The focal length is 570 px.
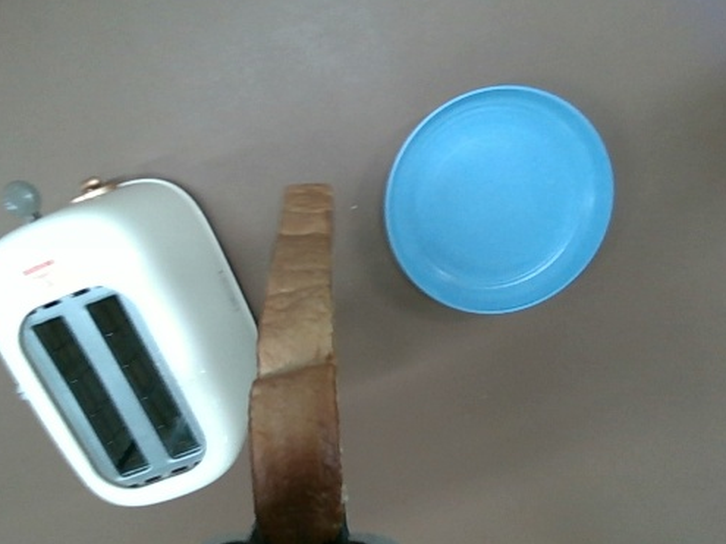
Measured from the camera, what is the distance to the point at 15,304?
1.185 feet

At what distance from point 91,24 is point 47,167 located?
0.129 m

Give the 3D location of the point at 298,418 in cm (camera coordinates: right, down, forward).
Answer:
(-1.4, 3.2, 12.4)

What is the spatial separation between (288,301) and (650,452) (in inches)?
23.18

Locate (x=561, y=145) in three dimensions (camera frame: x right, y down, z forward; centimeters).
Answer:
(17.1, -10.9, 50.4)

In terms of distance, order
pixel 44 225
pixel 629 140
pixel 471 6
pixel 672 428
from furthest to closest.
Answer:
pixel 672 428, pixel 629 140, pixel 471 6, pixel 44 225

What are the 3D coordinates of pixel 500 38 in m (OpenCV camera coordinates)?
(0.115, -0.195, 0.488)

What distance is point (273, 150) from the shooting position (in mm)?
503

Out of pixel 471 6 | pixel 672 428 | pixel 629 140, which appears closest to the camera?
pixel 471 6

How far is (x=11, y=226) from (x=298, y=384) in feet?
1.626

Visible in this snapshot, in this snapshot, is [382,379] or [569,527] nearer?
[382,379]

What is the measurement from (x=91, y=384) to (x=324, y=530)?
1.138 ft

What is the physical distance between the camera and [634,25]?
491mm

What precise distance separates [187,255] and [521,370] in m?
0.344

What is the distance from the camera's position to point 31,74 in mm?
476

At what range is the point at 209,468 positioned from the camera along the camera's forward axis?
0.401 metres

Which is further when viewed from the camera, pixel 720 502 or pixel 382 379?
pixel 720 502

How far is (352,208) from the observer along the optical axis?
1.707ft

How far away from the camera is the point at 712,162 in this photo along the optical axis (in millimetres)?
525

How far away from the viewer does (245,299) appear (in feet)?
1.769

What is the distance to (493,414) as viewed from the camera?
0.583 m

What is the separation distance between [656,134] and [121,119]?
0.471 m

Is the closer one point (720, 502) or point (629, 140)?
point (629, 140)
